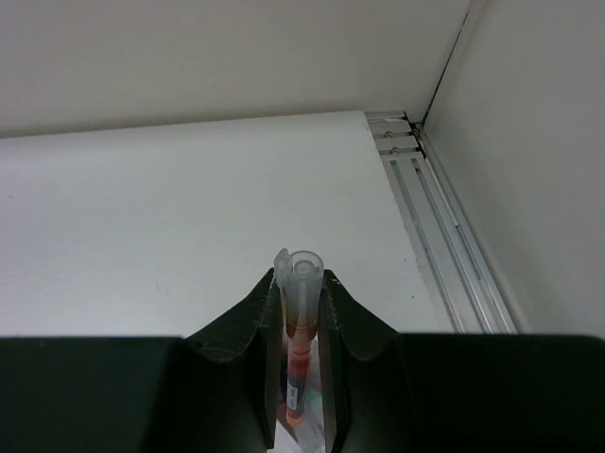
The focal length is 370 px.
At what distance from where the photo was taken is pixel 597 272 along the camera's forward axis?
321 mm

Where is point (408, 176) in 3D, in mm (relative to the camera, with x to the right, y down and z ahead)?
(144, -64, 489)

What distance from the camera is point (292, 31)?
1.330ft

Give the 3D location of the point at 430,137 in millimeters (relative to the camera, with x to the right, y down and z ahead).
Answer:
(195, -130, 552)

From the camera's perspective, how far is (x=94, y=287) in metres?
0.367

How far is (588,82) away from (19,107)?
574 mm

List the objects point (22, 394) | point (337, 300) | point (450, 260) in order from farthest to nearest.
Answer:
point (450, 260) → point (337, 300) → point (22, 394)

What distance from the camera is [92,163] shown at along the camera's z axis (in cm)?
44.0

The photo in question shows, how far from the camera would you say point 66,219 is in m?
0.402

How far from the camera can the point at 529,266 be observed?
0.397 m

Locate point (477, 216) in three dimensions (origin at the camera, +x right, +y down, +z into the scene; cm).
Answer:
(22.6, -1.1, 46.9)

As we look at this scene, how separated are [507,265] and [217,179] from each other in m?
0.352

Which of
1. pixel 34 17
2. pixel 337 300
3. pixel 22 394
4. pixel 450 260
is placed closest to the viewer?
pixel 22 394

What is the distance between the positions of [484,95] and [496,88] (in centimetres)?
2.1

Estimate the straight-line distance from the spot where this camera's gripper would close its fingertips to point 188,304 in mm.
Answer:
249

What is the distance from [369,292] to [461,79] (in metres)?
0.296

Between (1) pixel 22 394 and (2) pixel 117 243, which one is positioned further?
(2) pixel 117 243

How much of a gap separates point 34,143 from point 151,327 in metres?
0.285

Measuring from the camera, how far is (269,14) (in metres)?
0.384

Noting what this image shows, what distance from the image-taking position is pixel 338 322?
0.089 m

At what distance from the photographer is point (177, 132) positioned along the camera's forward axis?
473 millimetres

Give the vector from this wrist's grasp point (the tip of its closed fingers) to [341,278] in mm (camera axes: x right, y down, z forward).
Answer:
(44, 36, 242)

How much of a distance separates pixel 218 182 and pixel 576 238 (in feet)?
1.209

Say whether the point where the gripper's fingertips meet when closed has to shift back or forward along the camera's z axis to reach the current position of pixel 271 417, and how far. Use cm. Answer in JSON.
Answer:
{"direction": "back", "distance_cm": 5.0}

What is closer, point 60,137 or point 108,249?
point 108,249

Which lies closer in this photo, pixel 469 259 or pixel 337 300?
pixel 337 300

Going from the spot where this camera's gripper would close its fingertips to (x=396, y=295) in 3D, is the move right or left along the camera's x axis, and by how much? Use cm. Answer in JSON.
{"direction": "right", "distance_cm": 10.1}
